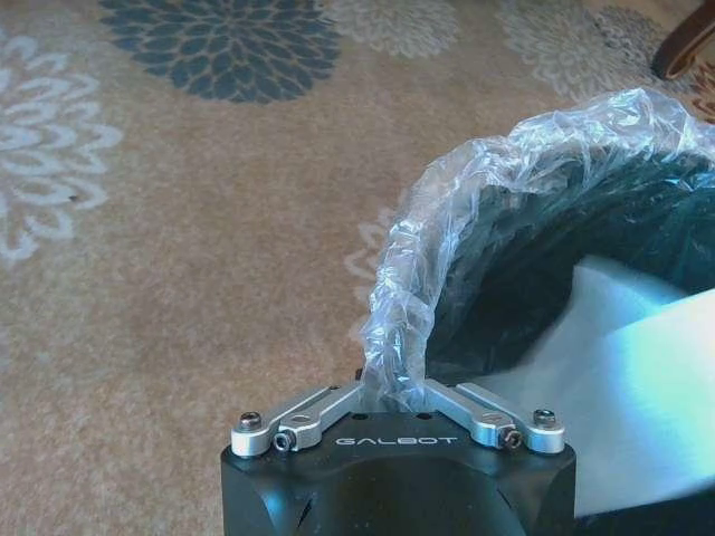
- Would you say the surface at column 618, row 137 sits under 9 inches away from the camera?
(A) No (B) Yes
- (B) Yes
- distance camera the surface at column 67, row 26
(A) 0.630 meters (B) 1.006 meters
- (A) 0.630 meters
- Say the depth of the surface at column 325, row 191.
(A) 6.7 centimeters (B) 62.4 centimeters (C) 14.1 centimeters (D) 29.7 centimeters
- (B) 62.4 centimeters
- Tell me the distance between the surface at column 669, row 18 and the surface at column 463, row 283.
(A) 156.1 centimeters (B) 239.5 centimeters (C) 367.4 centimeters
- (A) 156.1 centimeters
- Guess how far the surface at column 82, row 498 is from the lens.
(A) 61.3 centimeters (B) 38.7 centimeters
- (B) 38.7 centimeters
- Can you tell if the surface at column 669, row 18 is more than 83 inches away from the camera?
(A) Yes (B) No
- (B) No
